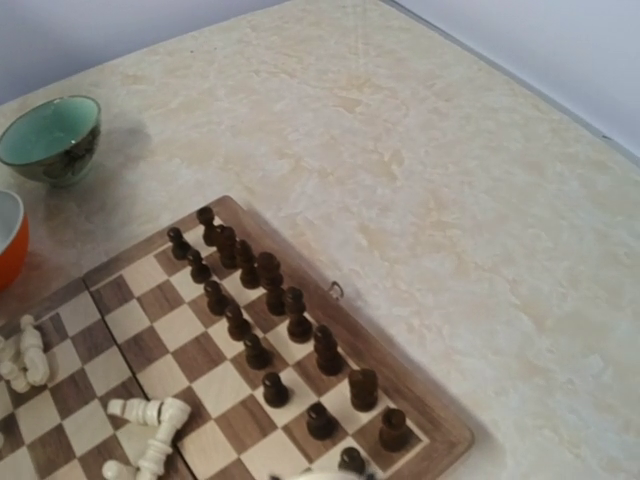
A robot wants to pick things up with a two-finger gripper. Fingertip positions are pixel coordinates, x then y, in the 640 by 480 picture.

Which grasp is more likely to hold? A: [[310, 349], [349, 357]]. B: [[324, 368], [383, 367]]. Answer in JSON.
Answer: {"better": "A", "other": "finger_hits_object"}

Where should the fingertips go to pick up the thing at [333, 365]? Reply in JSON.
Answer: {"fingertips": [[299, 360], [357, 354]]}

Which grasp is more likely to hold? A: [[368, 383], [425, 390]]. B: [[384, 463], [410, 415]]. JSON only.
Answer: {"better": "B", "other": "misses"}

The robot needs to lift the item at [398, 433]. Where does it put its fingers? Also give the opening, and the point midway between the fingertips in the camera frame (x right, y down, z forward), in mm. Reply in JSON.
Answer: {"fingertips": [[362, 434], [423, 439]], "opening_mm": 35, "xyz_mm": [44, 112, 279]}

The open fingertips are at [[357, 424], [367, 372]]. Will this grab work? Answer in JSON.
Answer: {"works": true}

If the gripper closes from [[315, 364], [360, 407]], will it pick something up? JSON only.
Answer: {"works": false, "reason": "blocked"}

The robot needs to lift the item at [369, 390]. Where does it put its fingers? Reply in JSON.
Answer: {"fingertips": [[340, 376], [386, 420]]}

